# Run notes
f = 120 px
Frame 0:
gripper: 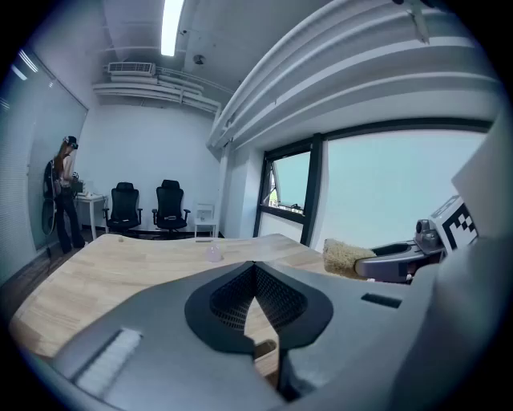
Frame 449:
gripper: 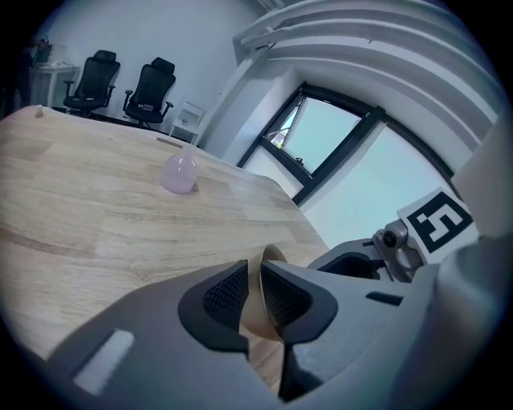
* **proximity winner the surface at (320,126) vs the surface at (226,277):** the surface at (226,277)
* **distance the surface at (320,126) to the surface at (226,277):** 1.51 meters
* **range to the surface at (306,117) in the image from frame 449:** 1.21 meters
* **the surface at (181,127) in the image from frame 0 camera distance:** 2.09 meters
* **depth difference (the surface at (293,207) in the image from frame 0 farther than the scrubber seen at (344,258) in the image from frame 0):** 1.50 meters
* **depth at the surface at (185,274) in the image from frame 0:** 0.40 meters
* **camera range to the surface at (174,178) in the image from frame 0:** 2.16 meters
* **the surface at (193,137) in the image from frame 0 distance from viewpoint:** 2.26 meters
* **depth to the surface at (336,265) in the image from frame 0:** 0.16 meters
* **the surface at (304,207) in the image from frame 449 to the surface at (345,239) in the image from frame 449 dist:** 0.44 meters
